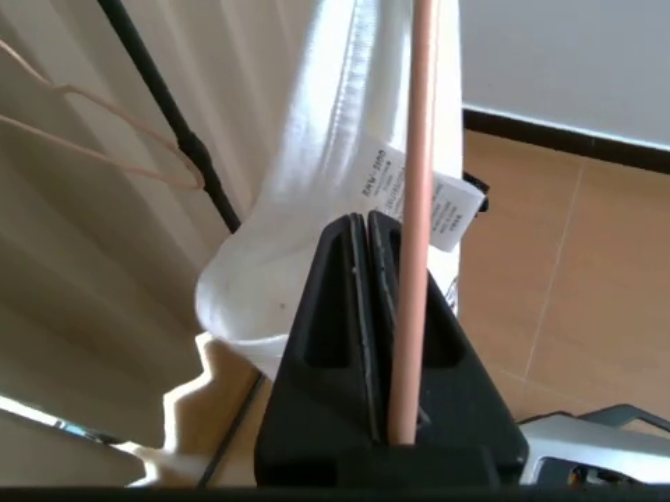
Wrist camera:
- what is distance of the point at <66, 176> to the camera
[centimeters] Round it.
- 78 cm.
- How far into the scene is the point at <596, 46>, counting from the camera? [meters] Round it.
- 1.33 m.
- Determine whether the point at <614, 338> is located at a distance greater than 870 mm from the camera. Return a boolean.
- True
